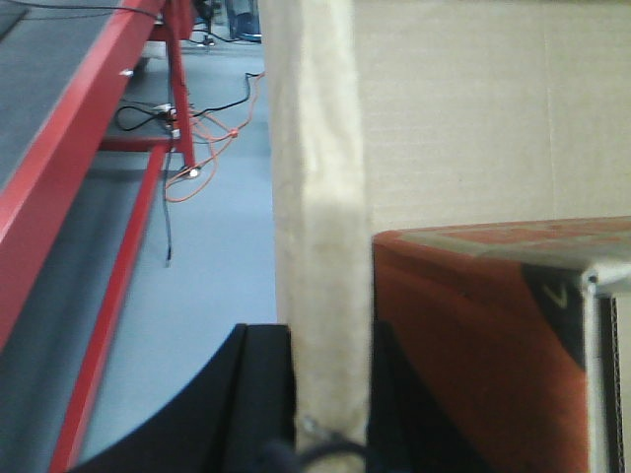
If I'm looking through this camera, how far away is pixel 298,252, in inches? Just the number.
3.5
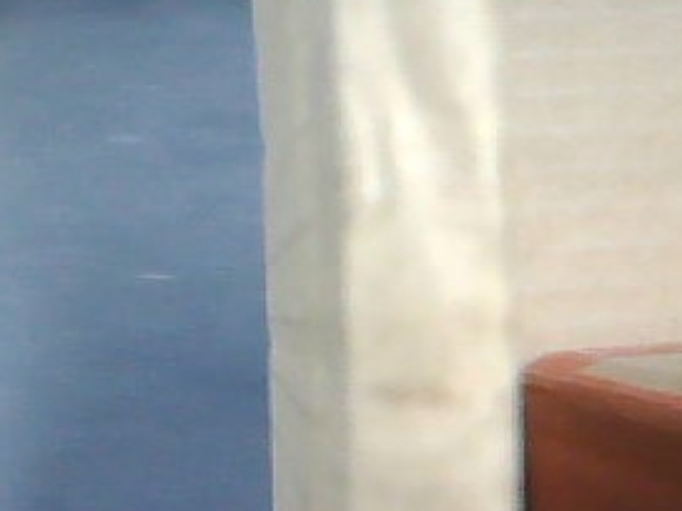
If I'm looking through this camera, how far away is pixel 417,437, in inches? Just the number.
3.3
